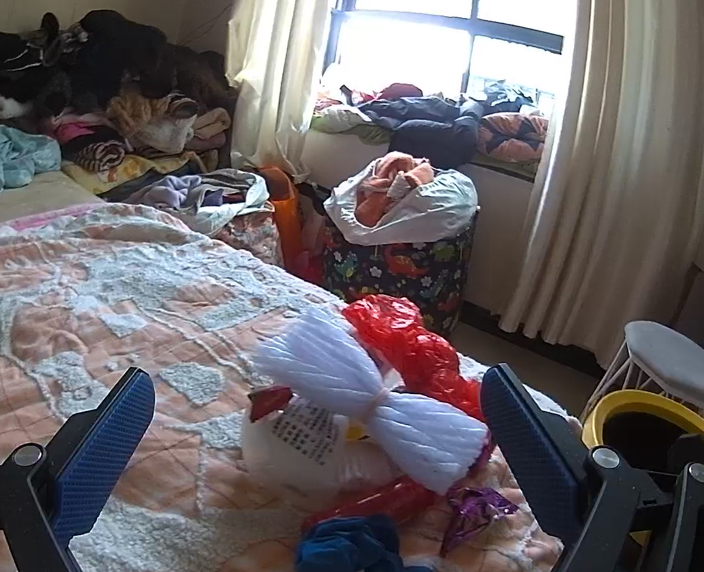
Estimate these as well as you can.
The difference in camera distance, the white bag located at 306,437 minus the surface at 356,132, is -1.45 meters.
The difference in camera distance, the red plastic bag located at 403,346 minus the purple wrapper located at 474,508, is 0.07 meters.
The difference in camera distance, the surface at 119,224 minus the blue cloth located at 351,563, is 0.41 meters.
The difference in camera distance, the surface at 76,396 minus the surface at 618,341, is -0.97 meters.
